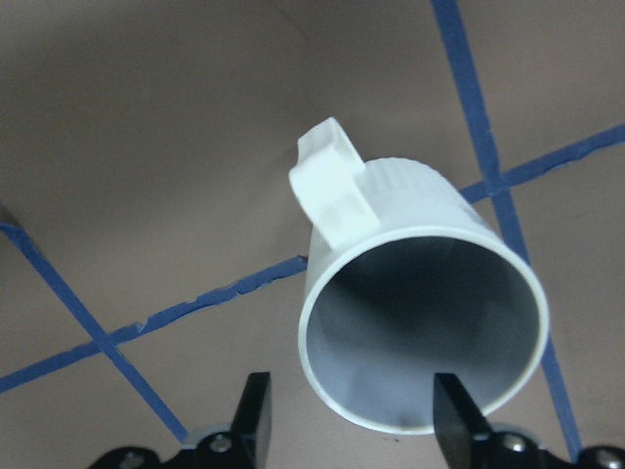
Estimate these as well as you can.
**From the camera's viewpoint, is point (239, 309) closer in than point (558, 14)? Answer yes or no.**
no

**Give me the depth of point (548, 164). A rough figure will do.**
approx. 23 cm

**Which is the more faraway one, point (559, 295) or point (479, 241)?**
point (559, 295)

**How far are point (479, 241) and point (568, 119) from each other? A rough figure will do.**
approx. 12 cm

